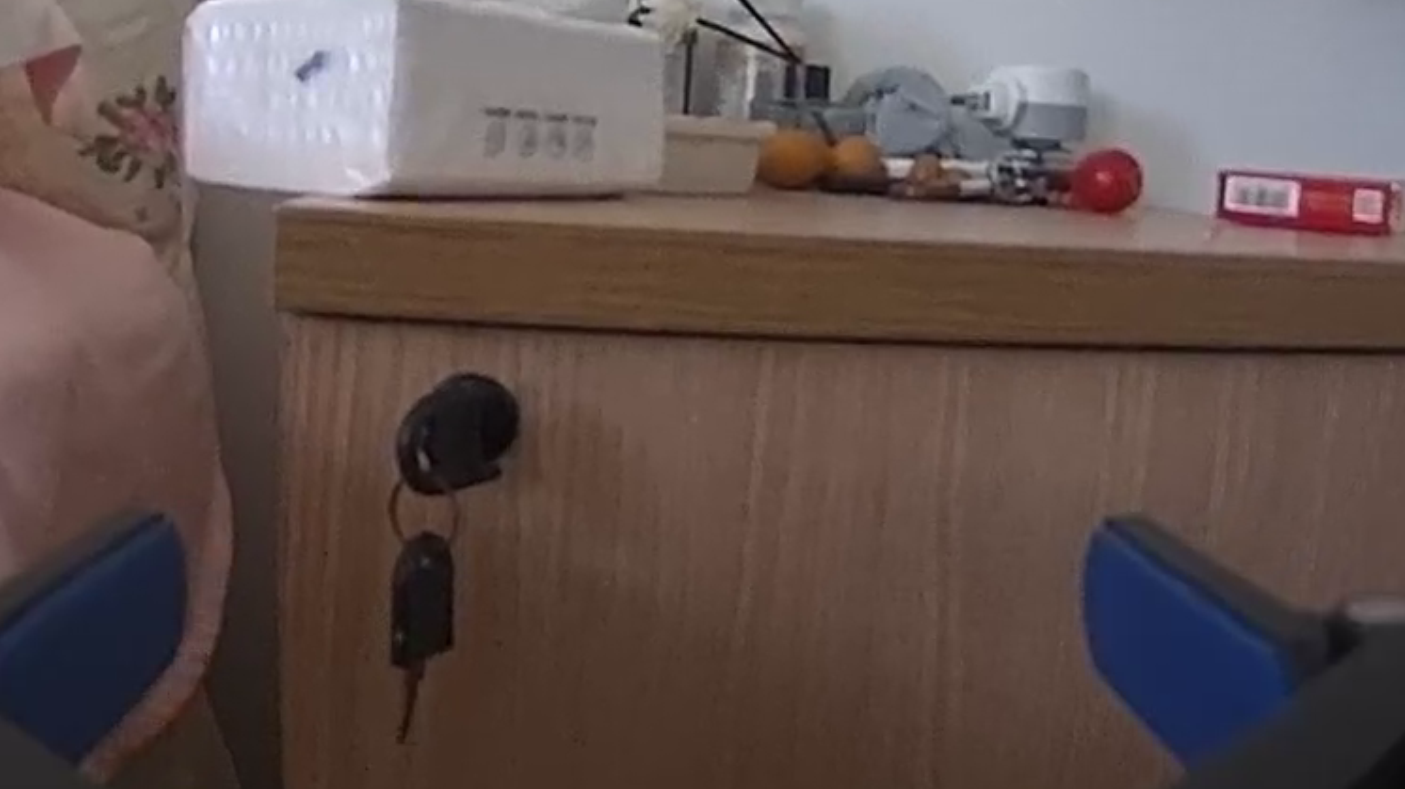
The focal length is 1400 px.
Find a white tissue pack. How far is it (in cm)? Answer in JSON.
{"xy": [319, 91], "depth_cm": 37.8}
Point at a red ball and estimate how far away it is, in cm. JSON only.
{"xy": [1114, 166], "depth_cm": 59.3}
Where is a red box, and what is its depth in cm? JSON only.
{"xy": [1292, 193], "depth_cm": 52.9}
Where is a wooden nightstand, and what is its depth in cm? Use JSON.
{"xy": [769, 558], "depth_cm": 35.0}
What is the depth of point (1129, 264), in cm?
34.5
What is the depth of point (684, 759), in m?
0.352
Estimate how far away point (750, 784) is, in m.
0.354
